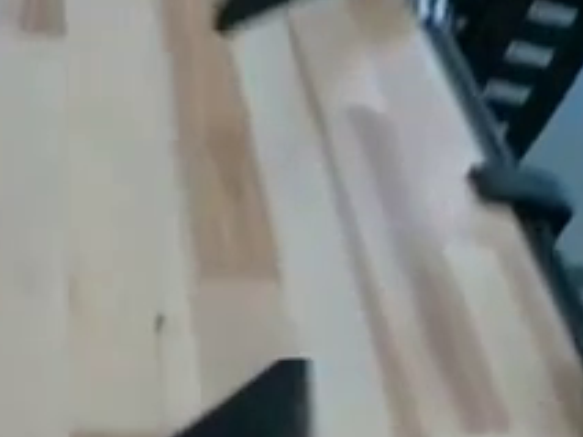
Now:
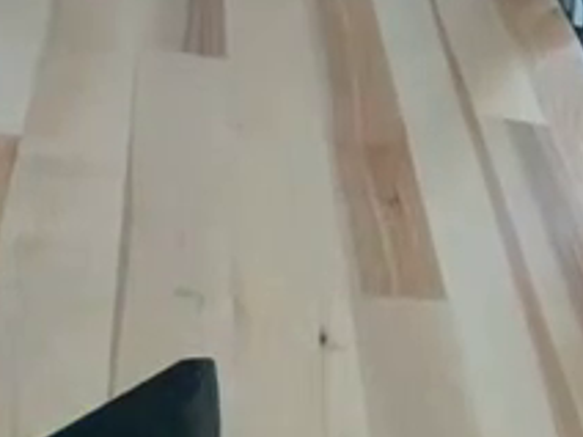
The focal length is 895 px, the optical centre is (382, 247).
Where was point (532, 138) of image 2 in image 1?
[374, 127]
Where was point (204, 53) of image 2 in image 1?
[41, 32]
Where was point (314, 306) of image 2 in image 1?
[151, 290]
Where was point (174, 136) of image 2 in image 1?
[8, 117]
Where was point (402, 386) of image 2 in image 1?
[238, 366]
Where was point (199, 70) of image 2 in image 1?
[35, 49]
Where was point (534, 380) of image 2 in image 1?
[368, 359]
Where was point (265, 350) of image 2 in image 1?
[99, 333]
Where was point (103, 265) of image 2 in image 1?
out of view
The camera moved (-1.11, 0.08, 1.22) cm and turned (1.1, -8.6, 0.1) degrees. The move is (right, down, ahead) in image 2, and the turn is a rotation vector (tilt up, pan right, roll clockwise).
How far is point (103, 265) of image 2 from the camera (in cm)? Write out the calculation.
In image 1: out of view, so can't triangulate
Depth: about 33.7 cm
